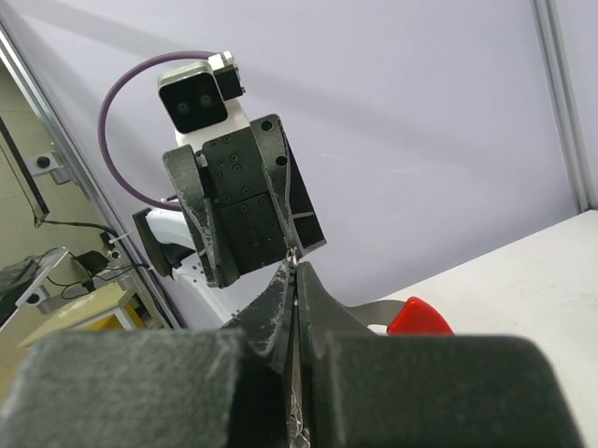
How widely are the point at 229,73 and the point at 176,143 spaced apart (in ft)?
1.83

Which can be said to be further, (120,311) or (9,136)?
(120,311)

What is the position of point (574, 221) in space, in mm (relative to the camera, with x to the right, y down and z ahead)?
(609, -11, 800)

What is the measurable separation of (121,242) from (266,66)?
19.41 inches

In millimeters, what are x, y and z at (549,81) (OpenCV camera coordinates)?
(548, -319, 790)

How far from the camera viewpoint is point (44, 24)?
2.292 feet

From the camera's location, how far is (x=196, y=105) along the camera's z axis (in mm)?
268

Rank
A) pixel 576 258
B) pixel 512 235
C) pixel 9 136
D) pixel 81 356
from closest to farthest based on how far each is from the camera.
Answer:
pixel 81 356
pixel 9 136
pixel 576 258
pixel 512 235

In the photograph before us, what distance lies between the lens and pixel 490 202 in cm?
85.9

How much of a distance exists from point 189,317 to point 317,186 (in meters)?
0.44

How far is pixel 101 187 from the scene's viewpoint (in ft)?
2.56

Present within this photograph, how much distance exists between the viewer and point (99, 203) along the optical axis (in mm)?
781

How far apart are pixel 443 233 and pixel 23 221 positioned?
3.15 meters

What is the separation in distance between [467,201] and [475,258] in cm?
14.9

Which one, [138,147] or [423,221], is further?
[423,221]

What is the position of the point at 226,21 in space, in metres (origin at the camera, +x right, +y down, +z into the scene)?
(-0.147, -0.408, 0.718)

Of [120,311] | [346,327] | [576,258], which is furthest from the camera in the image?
[120,311]

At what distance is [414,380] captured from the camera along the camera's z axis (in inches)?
1.24

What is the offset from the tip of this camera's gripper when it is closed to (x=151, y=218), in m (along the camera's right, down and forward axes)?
(-0.225, -0.029, 0.404)

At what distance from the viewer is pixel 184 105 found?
266 mm

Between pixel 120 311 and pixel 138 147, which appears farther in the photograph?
pixel 120 311

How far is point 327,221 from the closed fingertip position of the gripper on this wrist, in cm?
70.0

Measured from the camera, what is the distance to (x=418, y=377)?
0.104 feet

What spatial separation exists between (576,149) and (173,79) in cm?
91.1

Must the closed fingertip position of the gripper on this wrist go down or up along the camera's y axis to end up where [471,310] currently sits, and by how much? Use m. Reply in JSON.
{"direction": "down", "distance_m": 0.138}

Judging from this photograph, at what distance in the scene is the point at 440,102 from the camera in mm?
789

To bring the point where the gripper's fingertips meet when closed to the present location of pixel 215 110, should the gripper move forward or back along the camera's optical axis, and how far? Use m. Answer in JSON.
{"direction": "forward", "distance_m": 0.125}
